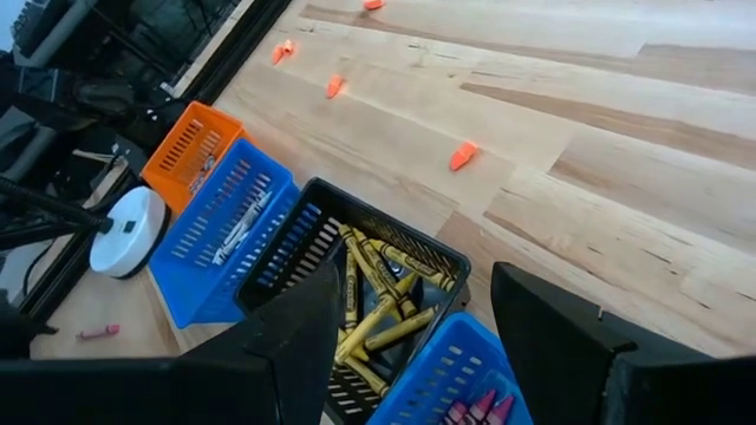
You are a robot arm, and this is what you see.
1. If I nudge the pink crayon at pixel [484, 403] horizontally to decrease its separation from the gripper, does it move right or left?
Left
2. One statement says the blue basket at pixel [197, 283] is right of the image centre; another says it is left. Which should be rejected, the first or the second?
The first
